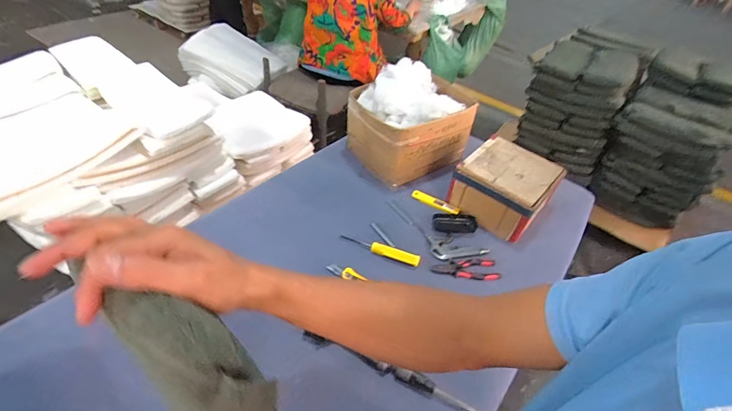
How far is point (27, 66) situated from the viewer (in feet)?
4.675

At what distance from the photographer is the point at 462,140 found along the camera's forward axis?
3.493 ft

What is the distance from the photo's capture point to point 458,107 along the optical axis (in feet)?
3.201

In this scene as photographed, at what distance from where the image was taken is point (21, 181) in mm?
1032

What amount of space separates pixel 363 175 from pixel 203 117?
639 millimetres

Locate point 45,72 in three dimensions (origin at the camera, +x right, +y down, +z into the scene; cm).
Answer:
(-128.1, -53.3, 142.9)

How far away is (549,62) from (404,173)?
1303mm

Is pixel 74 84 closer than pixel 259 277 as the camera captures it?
No

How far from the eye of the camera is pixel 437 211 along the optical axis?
98.2 centimetres

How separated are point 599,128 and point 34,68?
251.3 centimetres

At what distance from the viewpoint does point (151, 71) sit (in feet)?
4.547

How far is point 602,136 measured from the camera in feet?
5.837

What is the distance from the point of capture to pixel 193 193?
1406 mm

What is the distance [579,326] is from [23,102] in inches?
71.20

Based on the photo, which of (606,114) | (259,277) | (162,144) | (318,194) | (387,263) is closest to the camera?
(259,277)

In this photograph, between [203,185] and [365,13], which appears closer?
[203,185]

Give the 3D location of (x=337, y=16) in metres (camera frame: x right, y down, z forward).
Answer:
(-0.160, -1.059, 2.007)

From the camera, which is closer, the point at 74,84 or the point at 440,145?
the point at 440,145

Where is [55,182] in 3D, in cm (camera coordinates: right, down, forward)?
(-89.2, -6.6, 102.9)

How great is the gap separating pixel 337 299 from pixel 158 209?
4.131ft

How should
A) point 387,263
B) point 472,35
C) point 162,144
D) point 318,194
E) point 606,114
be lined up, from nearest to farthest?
point 387,263 → point 318,194 → point 162,144 → point 606,114 → point 472,35

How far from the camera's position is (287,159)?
70.12 inches

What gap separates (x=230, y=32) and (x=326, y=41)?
70.2 cm
